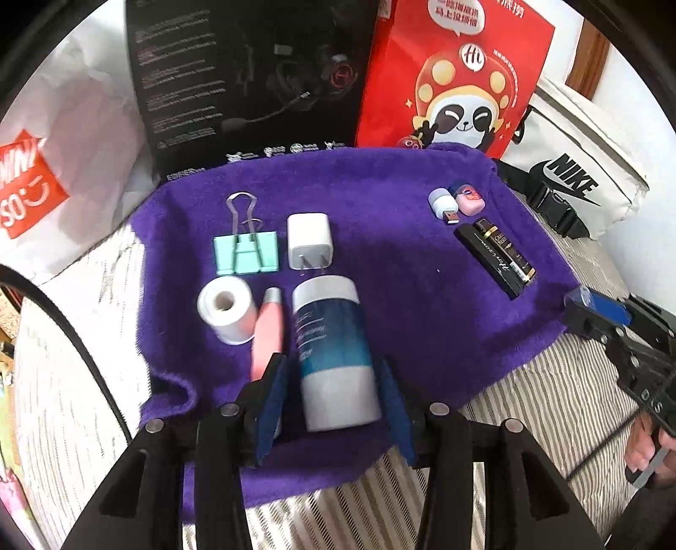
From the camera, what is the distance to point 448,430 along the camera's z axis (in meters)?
0.065

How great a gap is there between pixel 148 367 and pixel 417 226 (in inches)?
8.48

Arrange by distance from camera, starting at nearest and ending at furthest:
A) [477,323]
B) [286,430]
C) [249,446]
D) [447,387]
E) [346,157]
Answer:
[249,446], [286,430], [447,387], [477,323], [346,157]

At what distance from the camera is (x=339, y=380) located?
4.25 inches

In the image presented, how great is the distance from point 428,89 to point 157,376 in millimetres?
308

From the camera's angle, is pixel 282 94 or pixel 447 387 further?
pixel 282 94

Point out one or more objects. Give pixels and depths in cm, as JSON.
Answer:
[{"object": "purple terry towel", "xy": [393, 262], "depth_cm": 18.6}, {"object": "pink slim tube", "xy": [266, 334], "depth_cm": 13.7}, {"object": "teal-and-white cylindrical plastic bottle", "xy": [336, 351], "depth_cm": 11.5}]

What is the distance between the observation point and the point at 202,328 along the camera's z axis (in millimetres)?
145

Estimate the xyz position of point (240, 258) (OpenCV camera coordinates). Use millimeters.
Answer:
(-61, -23, 162)

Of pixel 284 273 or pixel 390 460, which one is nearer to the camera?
pixel 390 460

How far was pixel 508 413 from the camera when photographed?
139 millimetres

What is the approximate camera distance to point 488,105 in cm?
20.1

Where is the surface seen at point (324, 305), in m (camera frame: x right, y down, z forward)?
(-0.005, 0.006, 0.126)

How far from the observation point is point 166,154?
0.179 meters

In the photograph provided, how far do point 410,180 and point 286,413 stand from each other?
22.9cm

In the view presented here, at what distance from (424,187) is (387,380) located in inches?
8.27

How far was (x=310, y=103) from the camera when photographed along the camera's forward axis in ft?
0.628

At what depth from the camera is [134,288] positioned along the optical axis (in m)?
0.160
